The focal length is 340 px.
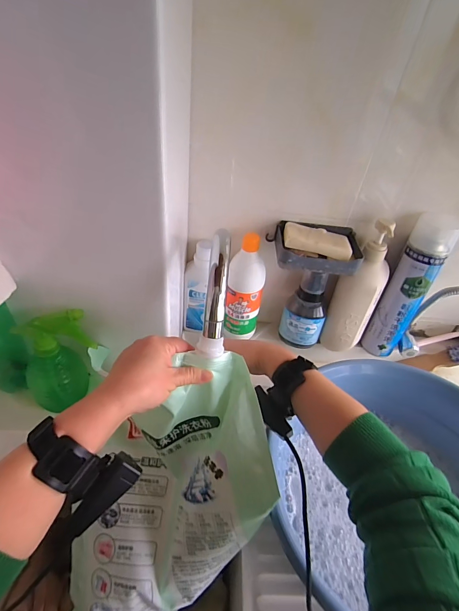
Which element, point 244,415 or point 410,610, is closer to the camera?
point 410,610

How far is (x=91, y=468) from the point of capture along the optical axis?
0.30 m

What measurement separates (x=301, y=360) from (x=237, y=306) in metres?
0.22

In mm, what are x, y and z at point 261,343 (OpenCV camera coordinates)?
(43, 51, 455)

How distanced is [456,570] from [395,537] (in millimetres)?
40

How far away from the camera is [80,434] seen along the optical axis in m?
0.29

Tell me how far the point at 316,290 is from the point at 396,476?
1.142 feet

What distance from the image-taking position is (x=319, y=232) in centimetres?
53.9

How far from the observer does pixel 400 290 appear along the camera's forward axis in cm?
58.3

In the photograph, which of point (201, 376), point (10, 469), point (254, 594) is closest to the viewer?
point (10, 469)

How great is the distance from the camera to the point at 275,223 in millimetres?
571

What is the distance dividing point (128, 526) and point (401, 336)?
55.1cm

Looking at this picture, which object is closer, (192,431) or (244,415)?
(244,415)

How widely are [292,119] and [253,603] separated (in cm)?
64.2

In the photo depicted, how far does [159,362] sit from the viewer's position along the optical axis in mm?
344

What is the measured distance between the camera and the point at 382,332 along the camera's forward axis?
637 mm

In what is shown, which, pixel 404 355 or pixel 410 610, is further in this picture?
pixel 404 355

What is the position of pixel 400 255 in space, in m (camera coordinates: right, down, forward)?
(0.287, -0.084, 0.571)

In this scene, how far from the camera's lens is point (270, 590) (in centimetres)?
43.1

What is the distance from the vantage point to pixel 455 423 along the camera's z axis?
0.52 metres

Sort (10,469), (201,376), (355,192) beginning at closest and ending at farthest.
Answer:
(10,469) → (201,376) → (355,192)

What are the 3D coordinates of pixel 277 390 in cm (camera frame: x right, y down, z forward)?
(6.1, 10.7, 42.8)

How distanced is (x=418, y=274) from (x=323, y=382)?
291 mm
